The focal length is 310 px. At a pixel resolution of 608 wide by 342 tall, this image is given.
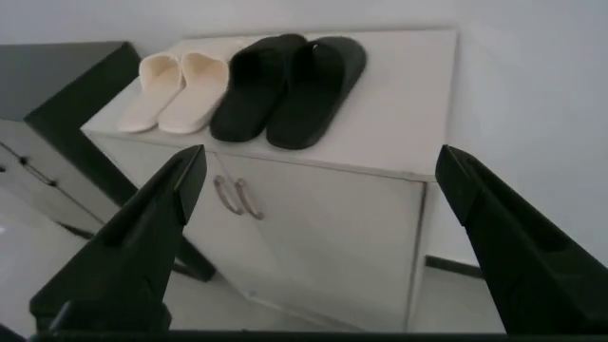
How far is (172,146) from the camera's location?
429 mm

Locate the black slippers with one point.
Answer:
(284, 85)

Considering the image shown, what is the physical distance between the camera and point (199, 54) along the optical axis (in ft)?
1.500

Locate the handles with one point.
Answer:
[249,201]

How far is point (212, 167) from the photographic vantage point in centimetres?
42.5
